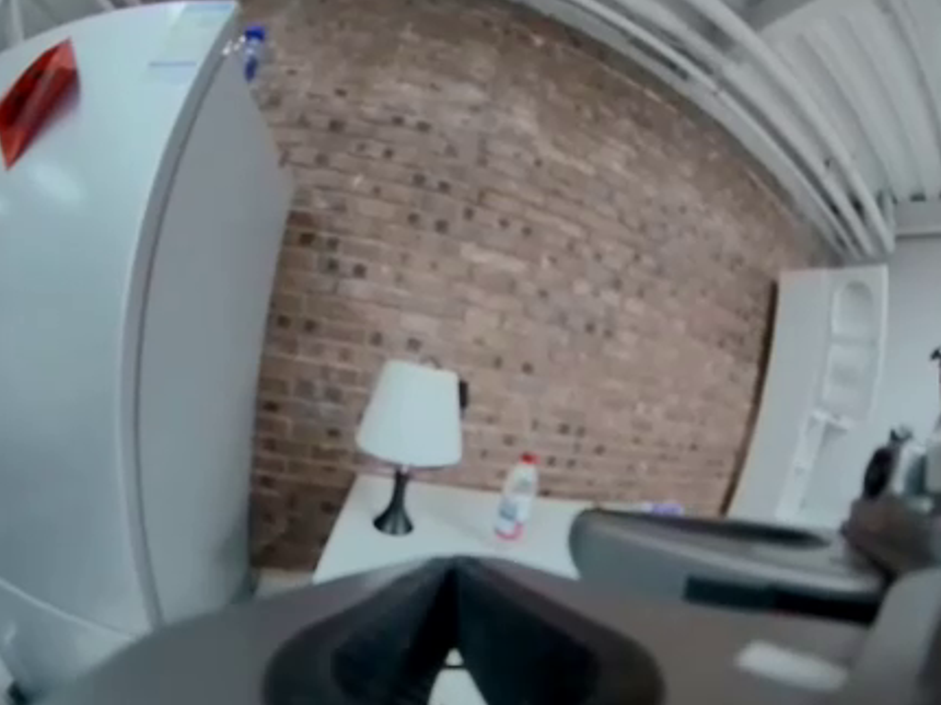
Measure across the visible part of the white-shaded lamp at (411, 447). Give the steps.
True span ≈ 18.8 cm
Opposite edges: (359, 447), (460, 447)
Apparent span = 460 - 359 = 101 px
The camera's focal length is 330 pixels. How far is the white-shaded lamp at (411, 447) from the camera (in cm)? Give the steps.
Distance = focal length × true span / apparent span = 330 × 18.8 / 101 = 61.4 cm
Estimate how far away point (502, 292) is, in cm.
94.6
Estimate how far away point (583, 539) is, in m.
0.113
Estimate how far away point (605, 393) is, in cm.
108.1
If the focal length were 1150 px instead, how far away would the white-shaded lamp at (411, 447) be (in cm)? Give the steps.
Distance = focal length × true span / apparent span = 1150 × 18.8 / 101 = 214.1 cm
